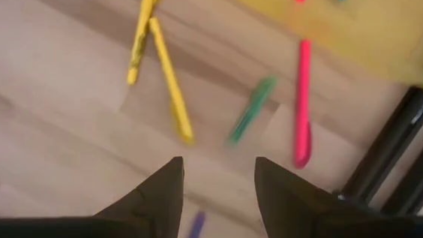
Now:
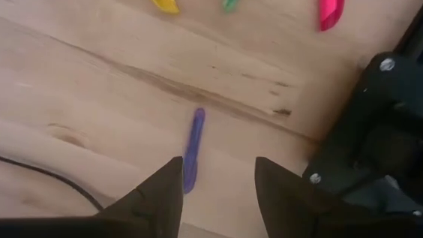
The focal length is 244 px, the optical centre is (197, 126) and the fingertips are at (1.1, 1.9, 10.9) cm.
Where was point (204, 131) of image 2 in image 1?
[203, 229]
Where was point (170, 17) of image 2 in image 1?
[189, 146]
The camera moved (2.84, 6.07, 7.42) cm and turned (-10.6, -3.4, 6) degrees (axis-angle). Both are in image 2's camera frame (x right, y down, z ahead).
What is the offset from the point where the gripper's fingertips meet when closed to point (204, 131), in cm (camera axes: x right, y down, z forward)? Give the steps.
In image 1: (203, 229)
Lens distortion: small
With the camera's turn undone = (203, 229) rotated by (10.6, 3.4, -6) degrees = (225, 178)
Disparity in y = 178 - 131 = 47 px
Pixels from centre = 178 - 126 = 52 px
Depth = (focal length * move down - pixels from centre * move ahead) / disparity = (244 * 6.07 - 52 * 7.42) / 47 = (1481.08 - 385.84) / 47 = 1095.24 / 47 = 23.3 cm
Right of the camera = (x - centre x) * depth / focal length = (204 - 197) * 23.3 / 244 = 0.7 cm
Down from the camera = (y - centre y) * depth / focal length = (131 - 126) * 23.3 / 244 = 0.5 cm
From the fingertips = (right, down, depth) - fingertips = (0.7, 0.5, 23.3) - (1.1, 1.9, 10.9) = (-0.4, -1.4, 12.4) cm
Between the fingers? no
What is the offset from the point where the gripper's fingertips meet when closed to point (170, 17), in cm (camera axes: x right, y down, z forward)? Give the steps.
In image 1: (189, 146)
Lens distortion: small
With the camera's turn undone = (189, 146) rotated by (10.6, 3.4, -6) degrees = (203, 101)
Disparity in y = 101 - 17 = 84 px
Pixels from centre = 101 - 126 = -25 px
Depth = (focal length * move down - pixels from centre * move ahead) / disparity = (244 * 6.07 - (-25) * 7.42) / 84 = (1481.08 - (-185.5)) / 84 = 1666.58 / 84 = 19.8 cm
Right of the camera = (x - centre x) * depth / focal length = (170 - 197) * 19.8 / 244 = -2.2 cm
Down from the camera = (y - centre y) * depth / focal length = (17 - 126) * 19.8 / 244 = -8.8 cm
From the fingertips = (right, down, depth) - fingertips = (-2.2, -8.8, 19.8) - (1.1, 1.9, 10.9) = (-3.3, -10.7, 8.9) cm
Between the fingers? no
